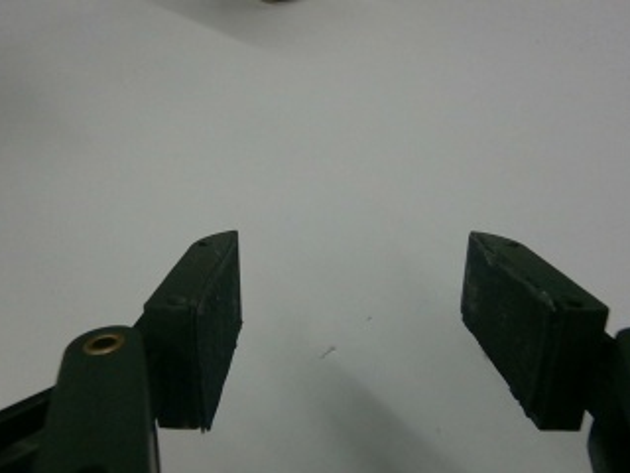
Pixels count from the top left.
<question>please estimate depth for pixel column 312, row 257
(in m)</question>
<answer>0.171 metres</answer>
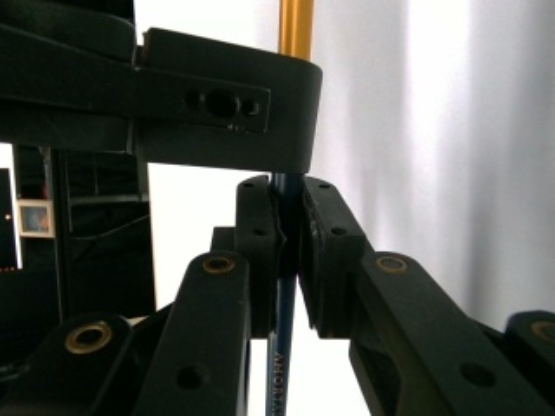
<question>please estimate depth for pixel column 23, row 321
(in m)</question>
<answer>1.456 metres</answer>
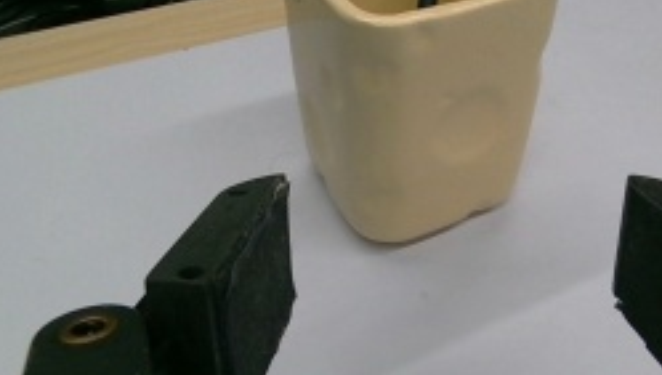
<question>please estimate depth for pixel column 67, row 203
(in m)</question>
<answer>0.291 metres</answer>
